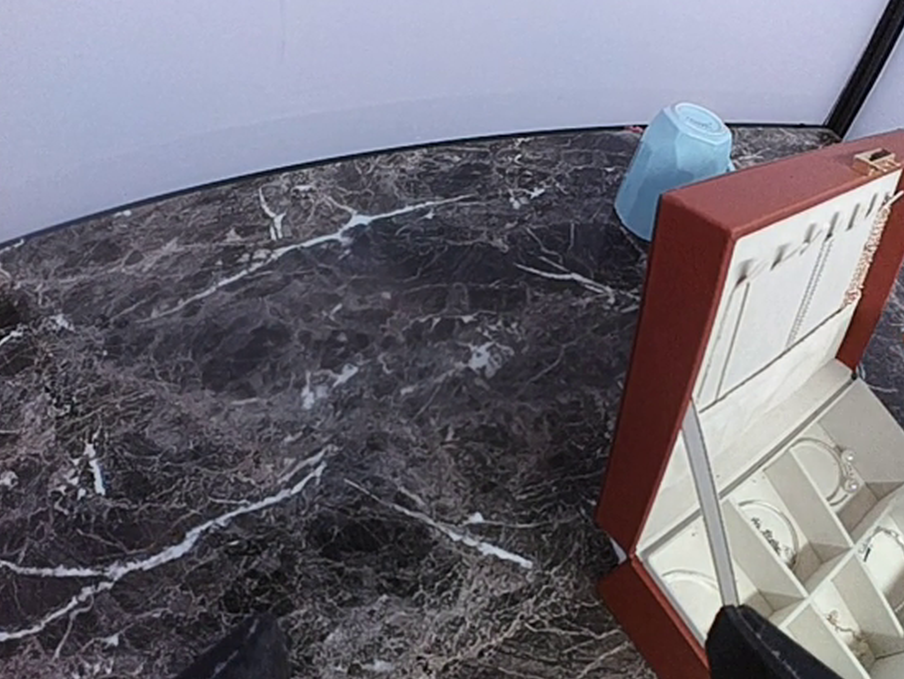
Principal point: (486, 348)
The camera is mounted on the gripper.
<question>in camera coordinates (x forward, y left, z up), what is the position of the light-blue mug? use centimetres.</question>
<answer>(41.5, -14.8, 15.3)</answer>
